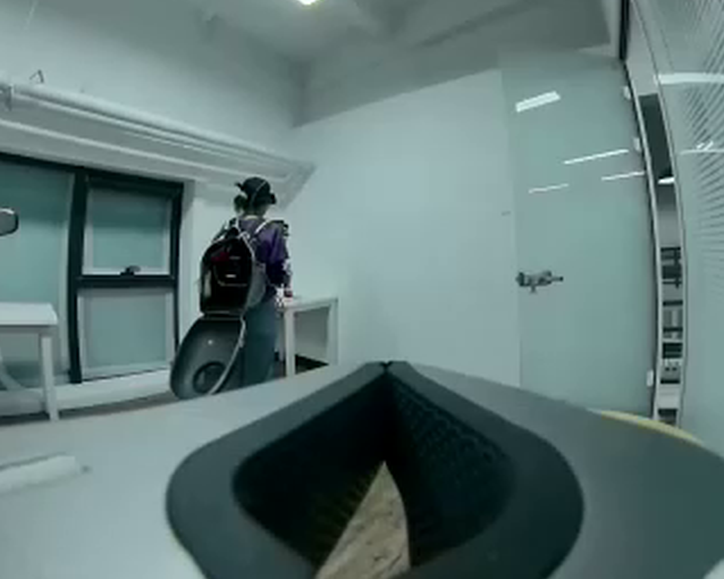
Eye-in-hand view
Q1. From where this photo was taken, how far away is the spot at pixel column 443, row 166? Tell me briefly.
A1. Estimated at 8.0 feet.

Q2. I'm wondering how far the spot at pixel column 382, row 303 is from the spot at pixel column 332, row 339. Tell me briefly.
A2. 2.2 feet or so.

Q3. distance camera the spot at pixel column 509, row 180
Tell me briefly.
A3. Somewhere near 7.1 feet.

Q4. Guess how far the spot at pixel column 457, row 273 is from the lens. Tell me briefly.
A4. It's about 8.2 feet away.

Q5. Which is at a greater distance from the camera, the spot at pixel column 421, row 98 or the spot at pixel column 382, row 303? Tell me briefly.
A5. The more distant is the spot at pixel column 382, row 303.

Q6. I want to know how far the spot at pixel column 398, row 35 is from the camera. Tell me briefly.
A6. Depth: 8.2 feet.

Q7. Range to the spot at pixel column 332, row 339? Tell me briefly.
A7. About 10.9 feet.

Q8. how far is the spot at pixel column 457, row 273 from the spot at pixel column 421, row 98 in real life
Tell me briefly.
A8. About 4.8 feet, straight-line.

